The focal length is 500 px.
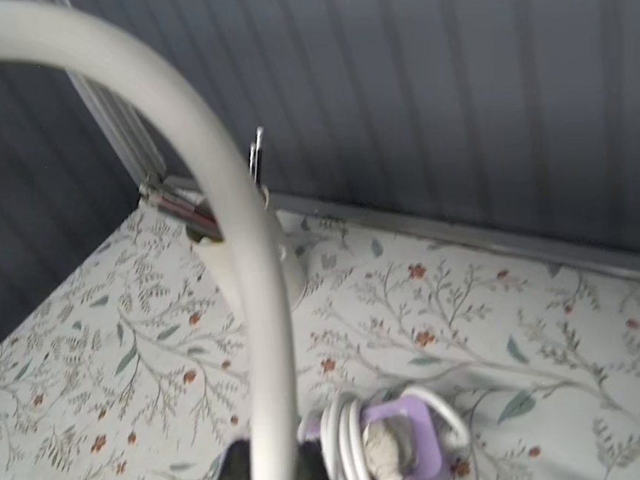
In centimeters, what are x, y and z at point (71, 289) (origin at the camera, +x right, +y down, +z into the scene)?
(-36.2, 6.5, 70.6)

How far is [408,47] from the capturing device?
44.4 centimetres

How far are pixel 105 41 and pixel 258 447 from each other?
0.056m

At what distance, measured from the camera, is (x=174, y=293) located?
62.2 cm

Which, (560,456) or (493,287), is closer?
(560,456)

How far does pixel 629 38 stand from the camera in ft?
1.137

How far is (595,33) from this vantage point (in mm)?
355

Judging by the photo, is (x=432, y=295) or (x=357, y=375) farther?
(x=432, y=295)

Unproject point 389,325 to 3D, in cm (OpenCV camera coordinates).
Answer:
(6.1, 7.2, 48.1)

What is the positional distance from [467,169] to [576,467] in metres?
0.252

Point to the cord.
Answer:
[129, 57]

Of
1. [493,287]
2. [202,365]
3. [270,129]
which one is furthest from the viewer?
[270,129]

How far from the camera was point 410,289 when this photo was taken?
1.640ft

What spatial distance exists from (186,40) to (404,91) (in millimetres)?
304

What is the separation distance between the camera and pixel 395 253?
54.0cm

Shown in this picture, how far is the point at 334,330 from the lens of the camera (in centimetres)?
50.0

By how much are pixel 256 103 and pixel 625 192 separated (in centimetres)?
40.0

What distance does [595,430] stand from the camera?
36.7 centimetres
